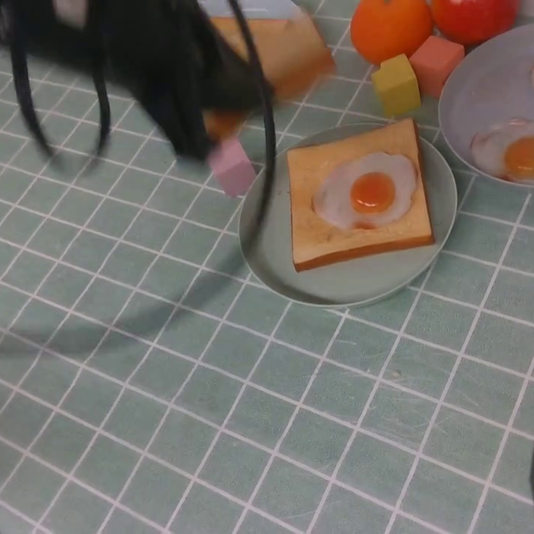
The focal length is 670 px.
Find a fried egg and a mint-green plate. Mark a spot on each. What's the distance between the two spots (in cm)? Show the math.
Fried egg: pixel (371, 190), depth ≈ 56.1 cm
Mint-green plate: pixel (338, 290), depth ≈ 55.9 cm
Gap in the image plane ≈ 8.8 cm
Depth gap = 56.1 - 55.9 = 0.2 cm
Distance = √(gap in the image plane² + depth gap²) = √(8.8² + 0.2²) = 8.8 cm
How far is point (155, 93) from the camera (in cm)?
38.7
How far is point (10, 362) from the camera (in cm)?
62.4
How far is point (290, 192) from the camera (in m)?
0.59
